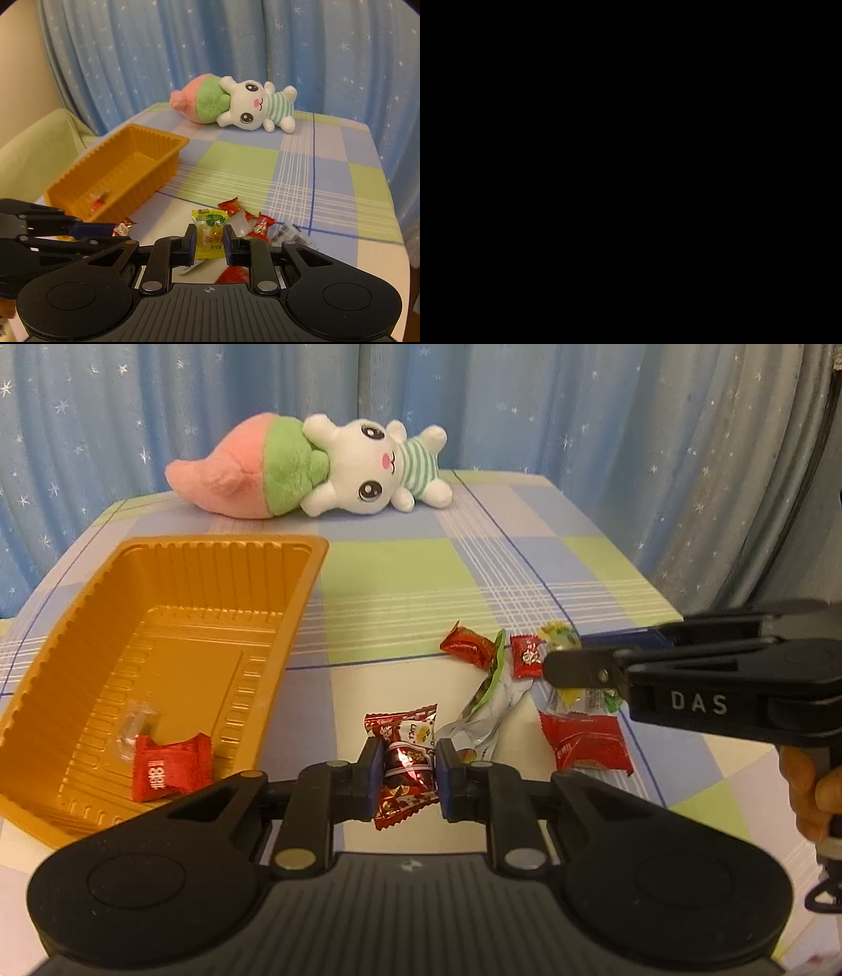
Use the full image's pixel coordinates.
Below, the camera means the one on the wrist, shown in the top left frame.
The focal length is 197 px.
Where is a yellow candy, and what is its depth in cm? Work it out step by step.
Location: (209, 232)
Edge pixels: (209, 208), (213, 259)
Size in the image = √((213 − 209)² + (259 − 208)²) = 51 px
True size ≈ 3.9 cm
Depth = focal length × true size / size in the image = 197 × 3.9 / 51 = 15.1 cm
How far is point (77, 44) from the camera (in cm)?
74.3
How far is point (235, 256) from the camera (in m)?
0.091
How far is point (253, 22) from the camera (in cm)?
41.4
